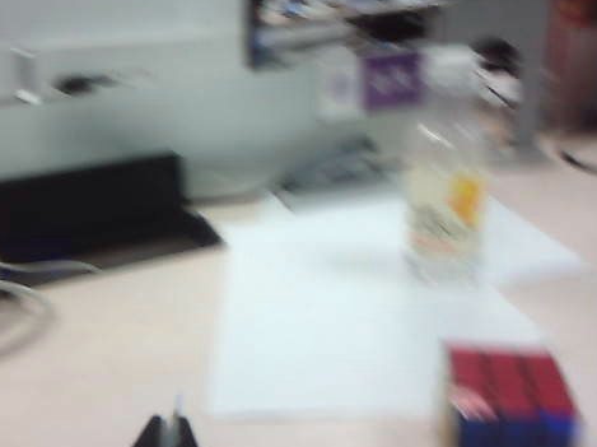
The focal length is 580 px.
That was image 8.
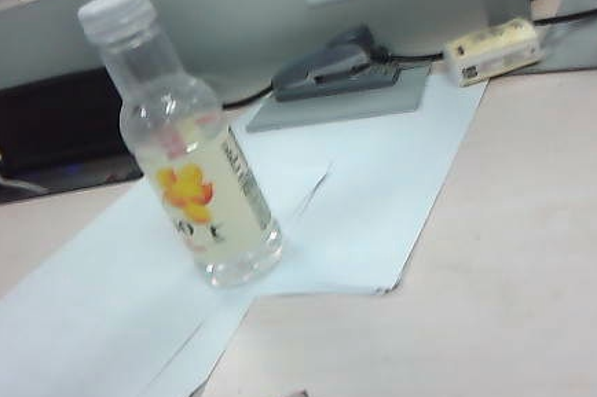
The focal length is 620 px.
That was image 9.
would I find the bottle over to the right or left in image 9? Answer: left
